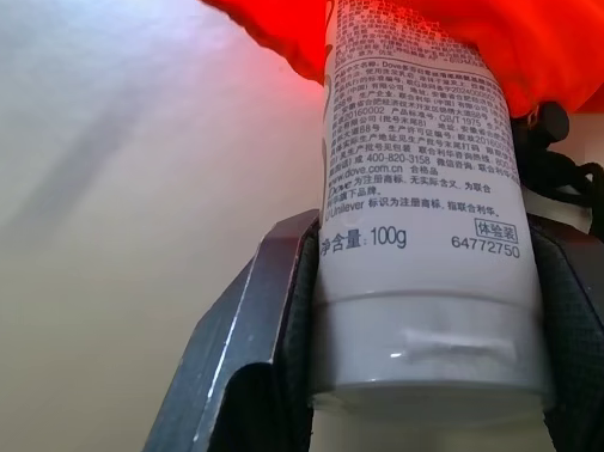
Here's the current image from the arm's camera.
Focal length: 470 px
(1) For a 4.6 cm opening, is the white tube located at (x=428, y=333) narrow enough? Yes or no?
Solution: yes
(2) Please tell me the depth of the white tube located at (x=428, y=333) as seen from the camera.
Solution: The z-distance from the camera to the white tube located at (x=428, y=333) is 6.5 cm.
